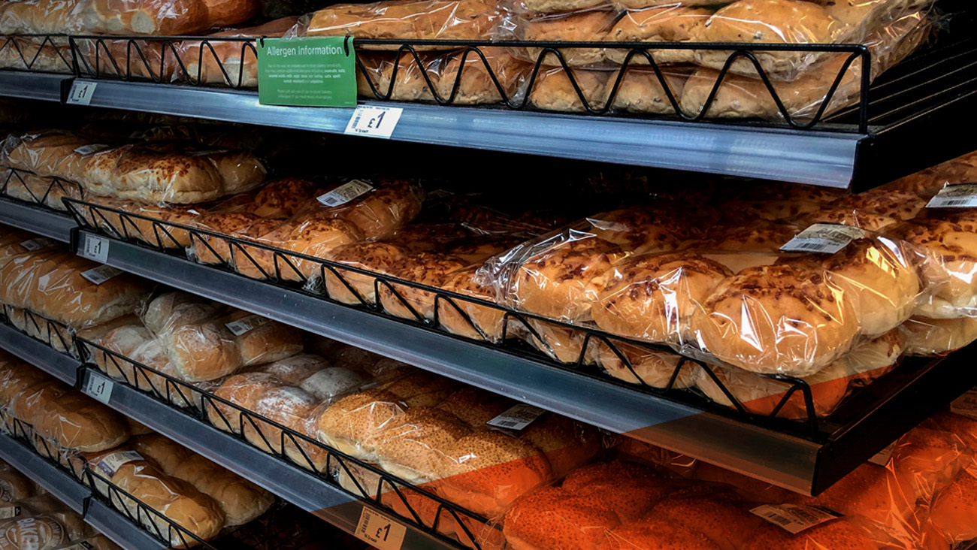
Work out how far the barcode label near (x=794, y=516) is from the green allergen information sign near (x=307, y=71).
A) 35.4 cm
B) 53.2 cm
B
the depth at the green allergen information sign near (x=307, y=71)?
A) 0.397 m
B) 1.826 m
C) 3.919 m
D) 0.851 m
D
